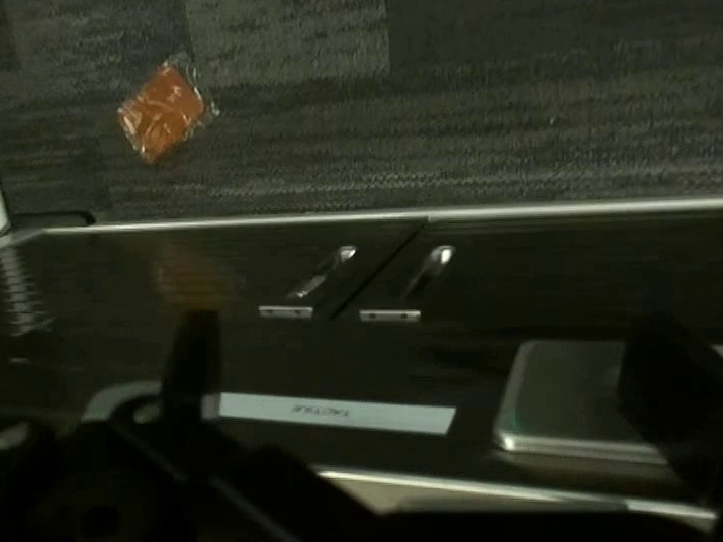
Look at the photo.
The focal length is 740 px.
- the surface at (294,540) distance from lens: 79 millimeters
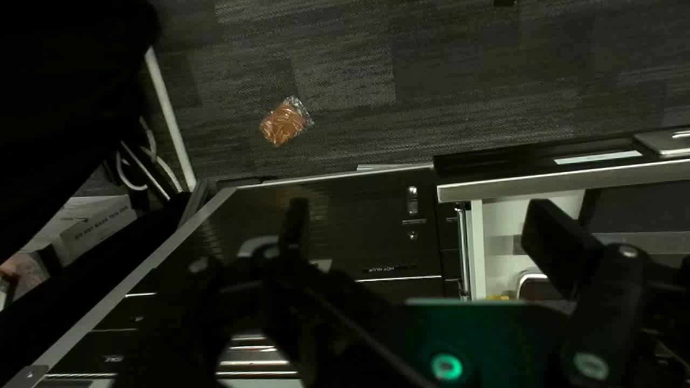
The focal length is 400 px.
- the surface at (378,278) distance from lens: 698 millimeters
